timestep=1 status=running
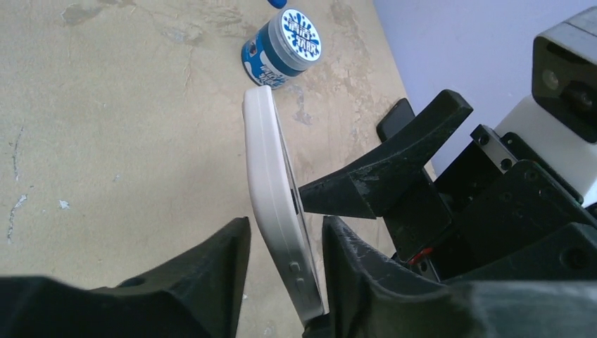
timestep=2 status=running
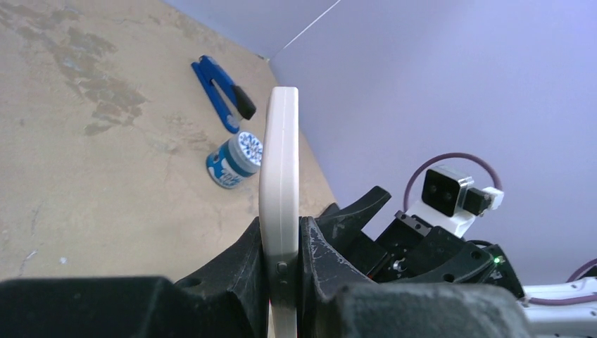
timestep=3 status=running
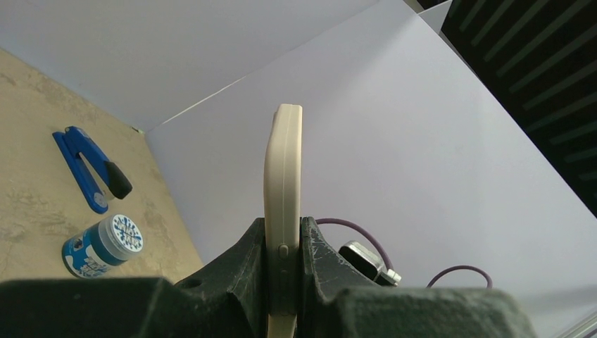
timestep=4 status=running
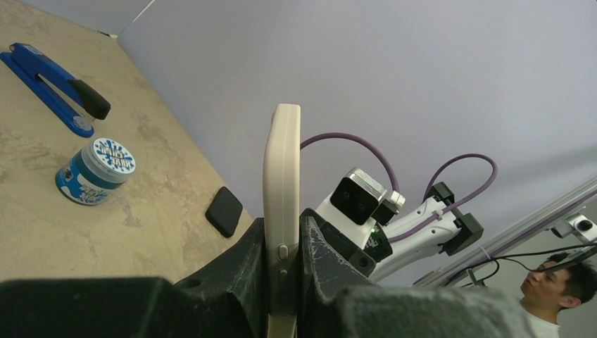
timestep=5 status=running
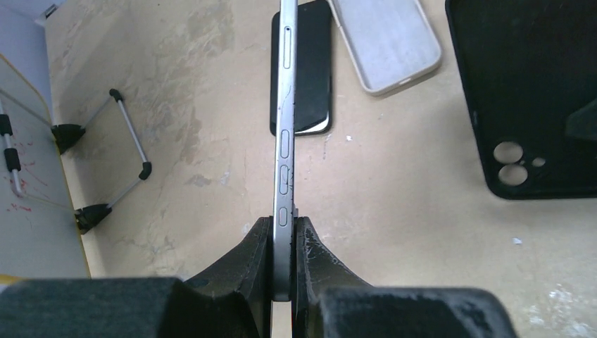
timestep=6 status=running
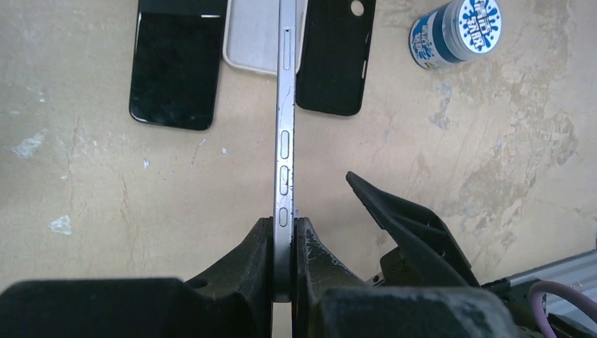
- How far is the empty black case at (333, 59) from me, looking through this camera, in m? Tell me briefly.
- Roughly 0.320 m.
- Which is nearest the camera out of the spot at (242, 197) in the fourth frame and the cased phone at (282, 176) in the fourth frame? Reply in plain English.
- The cased phone at (282, 176) in the fourth frame, I think.
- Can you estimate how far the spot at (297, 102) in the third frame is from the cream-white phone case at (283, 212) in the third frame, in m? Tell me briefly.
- Looks like 0.830 m.
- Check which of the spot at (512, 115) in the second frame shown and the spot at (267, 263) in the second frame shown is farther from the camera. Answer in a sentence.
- I think the spot at (512, 115) in the second frame shown.
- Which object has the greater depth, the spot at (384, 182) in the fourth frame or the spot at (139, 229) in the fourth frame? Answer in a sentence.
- The more distant is the spot at (384, 182) in the fourth frame.
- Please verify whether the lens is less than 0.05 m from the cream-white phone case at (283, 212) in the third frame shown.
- no
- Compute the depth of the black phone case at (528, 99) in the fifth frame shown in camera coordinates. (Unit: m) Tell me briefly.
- Maybe 0.202 m.
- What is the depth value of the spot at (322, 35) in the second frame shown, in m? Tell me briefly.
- About 0.868 m from the camera.
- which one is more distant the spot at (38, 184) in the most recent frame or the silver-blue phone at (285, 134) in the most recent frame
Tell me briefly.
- The spot at (38, 184) in the most recent frame.
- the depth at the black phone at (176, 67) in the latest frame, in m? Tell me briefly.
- About 0.266 m from the camera.
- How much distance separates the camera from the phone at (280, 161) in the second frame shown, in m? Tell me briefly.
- Roughly 0.096 m from the viewpoint.
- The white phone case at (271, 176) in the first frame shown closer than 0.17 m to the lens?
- yes
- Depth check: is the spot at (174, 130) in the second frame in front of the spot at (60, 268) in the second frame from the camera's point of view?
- no
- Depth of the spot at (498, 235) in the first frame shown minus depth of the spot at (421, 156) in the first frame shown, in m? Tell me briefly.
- Just about -0.041 m.
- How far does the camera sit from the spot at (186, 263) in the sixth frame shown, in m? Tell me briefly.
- Approximately 0.296 m.
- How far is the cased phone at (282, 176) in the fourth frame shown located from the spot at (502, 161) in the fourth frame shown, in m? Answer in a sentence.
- They're about 0.796 m apart.
